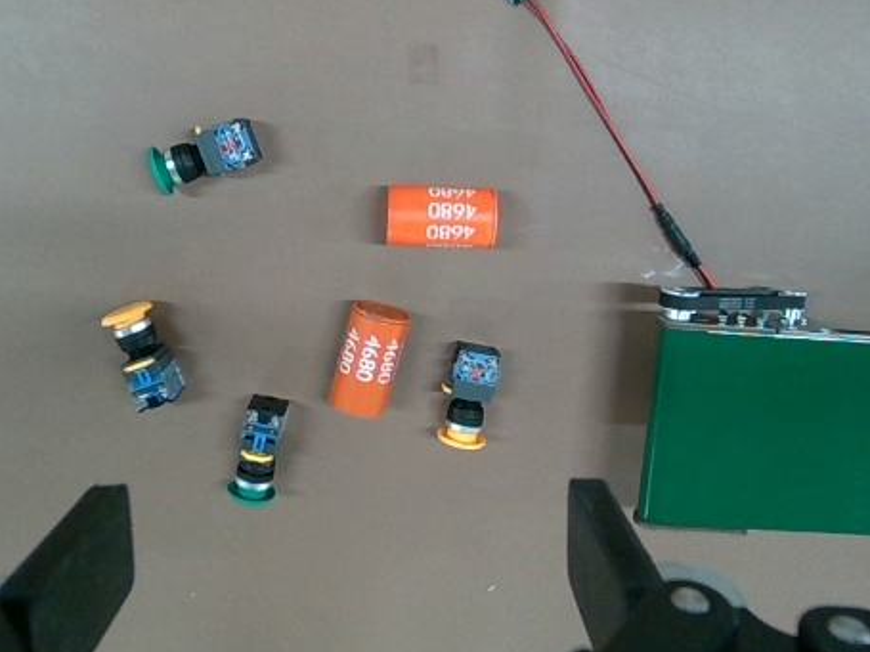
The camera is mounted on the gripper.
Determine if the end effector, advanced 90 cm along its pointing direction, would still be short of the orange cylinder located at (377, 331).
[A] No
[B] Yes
A
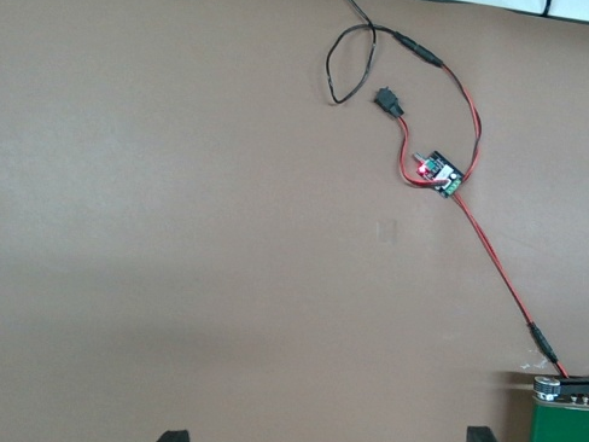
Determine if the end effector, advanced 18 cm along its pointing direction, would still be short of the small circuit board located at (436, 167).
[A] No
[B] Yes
B
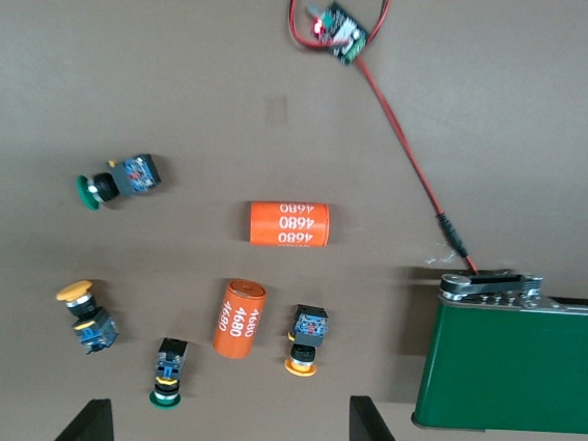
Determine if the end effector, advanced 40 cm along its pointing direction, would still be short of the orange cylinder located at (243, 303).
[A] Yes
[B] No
B
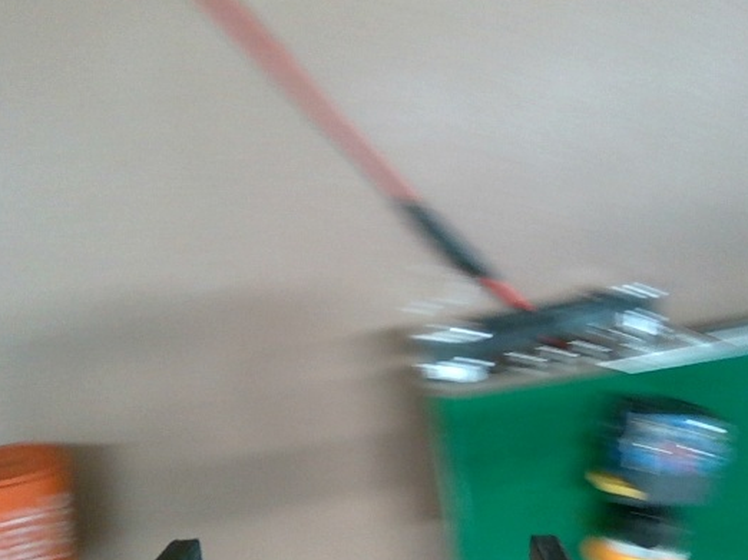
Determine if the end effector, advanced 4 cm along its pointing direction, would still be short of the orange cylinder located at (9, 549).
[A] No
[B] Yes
B
